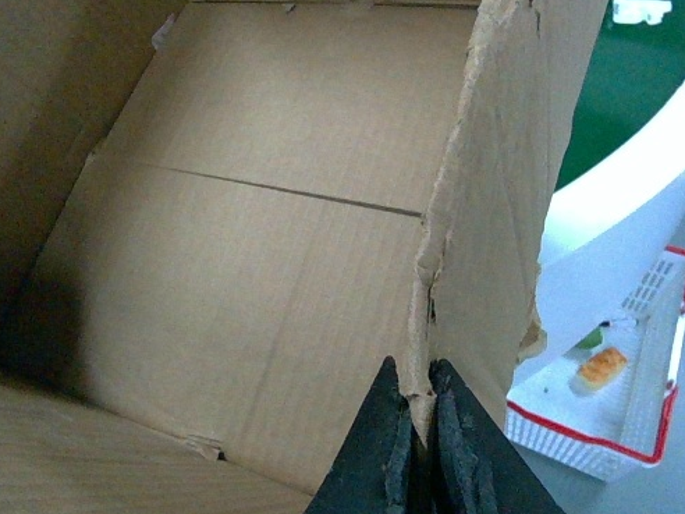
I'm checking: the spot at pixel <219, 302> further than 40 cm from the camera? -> no
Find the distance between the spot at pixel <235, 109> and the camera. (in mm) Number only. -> 361
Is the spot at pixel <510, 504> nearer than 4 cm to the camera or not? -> no
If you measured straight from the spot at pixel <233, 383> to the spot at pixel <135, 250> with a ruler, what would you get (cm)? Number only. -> 11
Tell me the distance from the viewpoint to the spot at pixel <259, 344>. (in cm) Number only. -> 29
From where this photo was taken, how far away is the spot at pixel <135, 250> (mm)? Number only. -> 340
